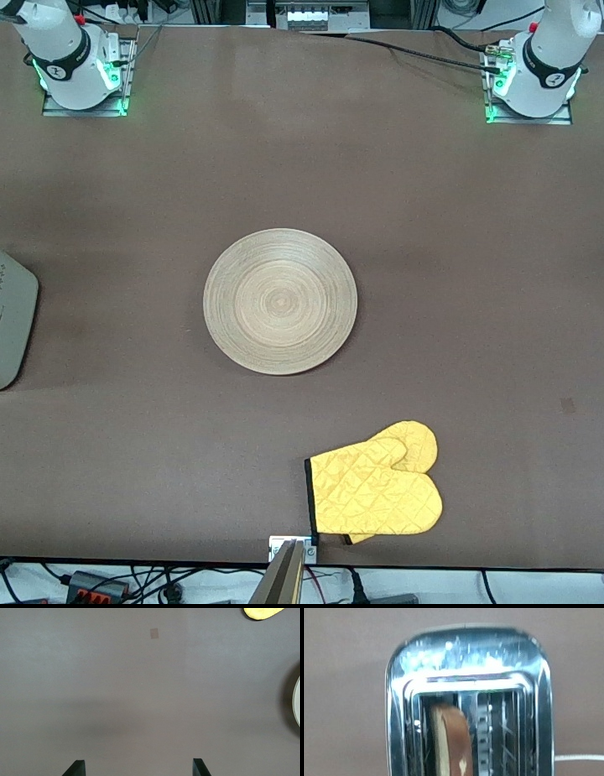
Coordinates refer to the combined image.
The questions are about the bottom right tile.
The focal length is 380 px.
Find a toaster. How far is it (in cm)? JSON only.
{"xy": [468, 662], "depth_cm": 33.3}
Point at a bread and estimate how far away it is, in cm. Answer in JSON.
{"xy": [450, 767], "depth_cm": 30.1}
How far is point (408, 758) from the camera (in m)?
0.35
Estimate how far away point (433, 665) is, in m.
0.34
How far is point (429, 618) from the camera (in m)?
0.51
